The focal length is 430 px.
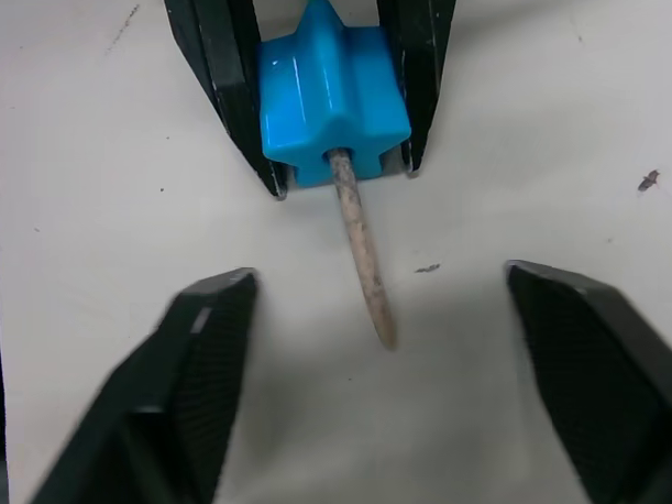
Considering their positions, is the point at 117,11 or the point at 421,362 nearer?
the point at 421,362

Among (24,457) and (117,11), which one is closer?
(24,457)

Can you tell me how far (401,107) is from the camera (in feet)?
0.30

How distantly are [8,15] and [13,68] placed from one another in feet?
0.07

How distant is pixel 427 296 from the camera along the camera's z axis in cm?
10.0

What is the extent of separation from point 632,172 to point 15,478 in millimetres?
161

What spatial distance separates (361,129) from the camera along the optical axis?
0.09 metres

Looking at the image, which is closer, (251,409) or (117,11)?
(251,409)

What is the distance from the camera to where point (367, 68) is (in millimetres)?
93

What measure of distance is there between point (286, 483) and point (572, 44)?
0.441ft

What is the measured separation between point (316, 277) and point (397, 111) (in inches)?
1.64

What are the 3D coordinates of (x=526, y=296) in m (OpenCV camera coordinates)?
(0.041, 0.010, 0.092)

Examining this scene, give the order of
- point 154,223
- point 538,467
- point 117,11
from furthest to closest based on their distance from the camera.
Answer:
1. point 117,11
2. point 154,223
3. point 538,467

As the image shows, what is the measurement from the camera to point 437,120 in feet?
0.37

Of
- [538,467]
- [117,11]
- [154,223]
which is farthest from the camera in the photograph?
[117,11]

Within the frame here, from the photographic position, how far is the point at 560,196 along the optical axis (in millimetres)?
106

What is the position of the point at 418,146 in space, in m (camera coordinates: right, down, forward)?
(0.019, -0.025, 0.101)

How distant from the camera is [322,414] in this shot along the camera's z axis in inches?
3.69

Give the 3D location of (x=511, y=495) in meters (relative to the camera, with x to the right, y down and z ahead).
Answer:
(0.036, 0.050, 0.087)

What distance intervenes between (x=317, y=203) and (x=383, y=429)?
5.5 cm

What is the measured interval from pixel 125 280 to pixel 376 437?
6.9cm

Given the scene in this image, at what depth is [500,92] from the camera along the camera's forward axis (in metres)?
0.12

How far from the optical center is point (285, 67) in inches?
3.73
